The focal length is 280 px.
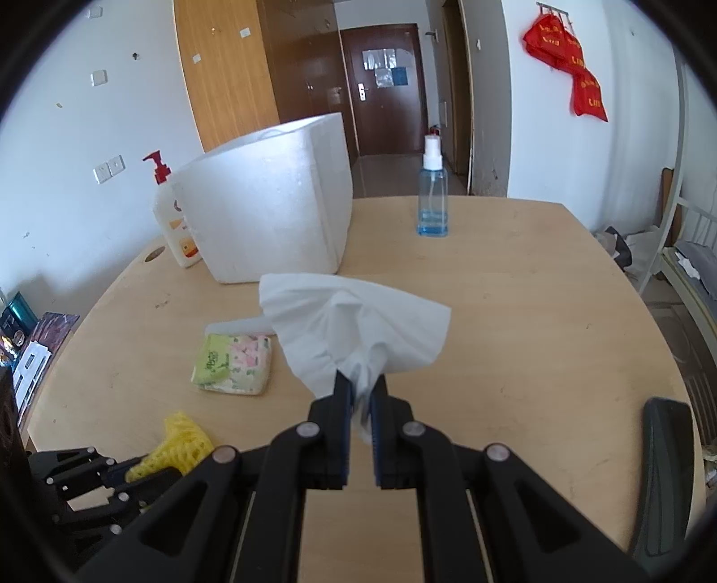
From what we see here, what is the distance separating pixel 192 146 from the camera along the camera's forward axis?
1272 millimetres

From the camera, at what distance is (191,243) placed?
0.37m

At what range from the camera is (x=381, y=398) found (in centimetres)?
9.6

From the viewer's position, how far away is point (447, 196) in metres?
0.30

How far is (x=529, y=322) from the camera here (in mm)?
215

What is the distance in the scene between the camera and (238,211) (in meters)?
0.24

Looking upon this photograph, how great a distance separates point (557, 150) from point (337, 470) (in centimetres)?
170.1

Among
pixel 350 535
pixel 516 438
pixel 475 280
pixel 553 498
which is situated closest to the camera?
pixel 553 498

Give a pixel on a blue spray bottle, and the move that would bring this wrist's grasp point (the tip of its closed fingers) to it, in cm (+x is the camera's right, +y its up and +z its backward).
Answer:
(433,197), offset (8.7, 16.5, -17.4)

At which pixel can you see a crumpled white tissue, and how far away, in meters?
(350, 314), 0.123 meters

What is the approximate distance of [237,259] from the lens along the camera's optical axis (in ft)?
0.95

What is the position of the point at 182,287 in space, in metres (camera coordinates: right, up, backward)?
(-0.260, 0.027, -0.343)

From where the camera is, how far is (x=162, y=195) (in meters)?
0.30

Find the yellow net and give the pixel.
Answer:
(184,437)

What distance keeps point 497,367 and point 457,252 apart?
0.524 feet

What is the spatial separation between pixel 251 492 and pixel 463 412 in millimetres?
150

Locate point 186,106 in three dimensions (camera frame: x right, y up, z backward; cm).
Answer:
(-108.0, 123.7, -111.3)

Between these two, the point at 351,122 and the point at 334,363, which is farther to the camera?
the point at 351,122

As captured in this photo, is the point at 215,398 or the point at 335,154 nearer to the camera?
the point at 215,398

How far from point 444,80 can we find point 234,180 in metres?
3.23
